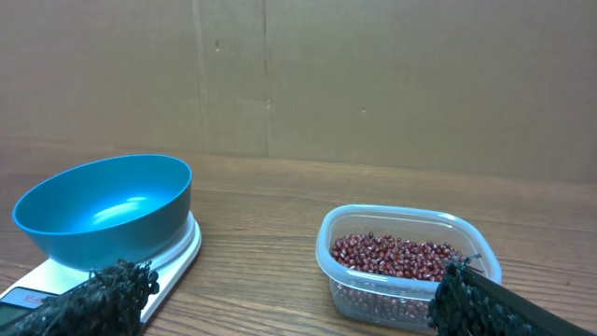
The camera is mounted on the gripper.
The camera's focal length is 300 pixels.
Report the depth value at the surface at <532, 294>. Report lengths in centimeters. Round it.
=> 32
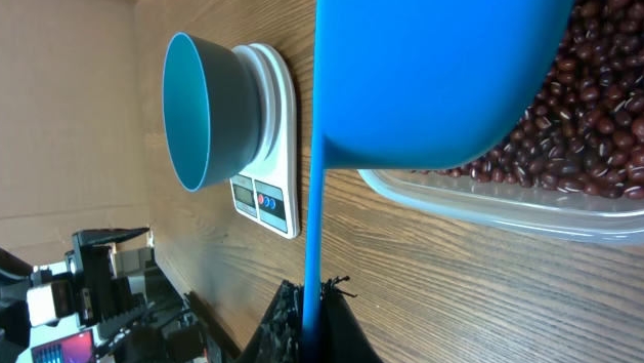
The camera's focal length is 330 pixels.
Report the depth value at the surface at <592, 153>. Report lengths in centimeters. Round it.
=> 14
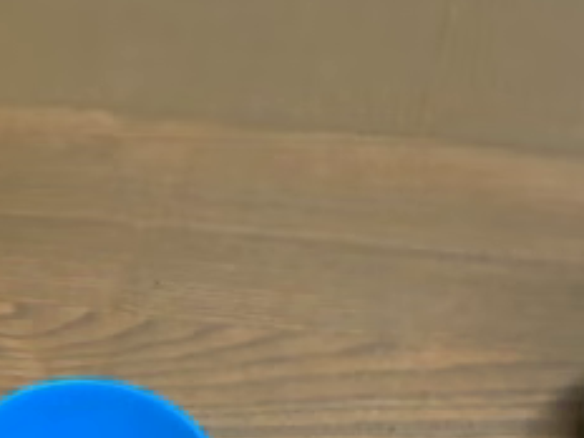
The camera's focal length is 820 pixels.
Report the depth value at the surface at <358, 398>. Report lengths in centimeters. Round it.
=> 37
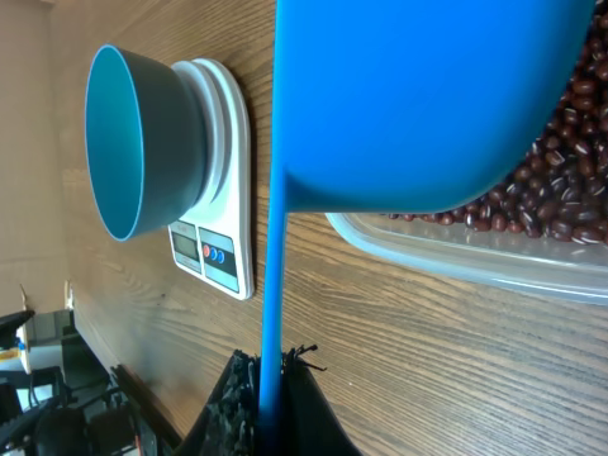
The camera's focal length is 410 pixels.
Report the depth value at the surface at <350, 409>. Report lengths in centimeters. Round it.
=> 31
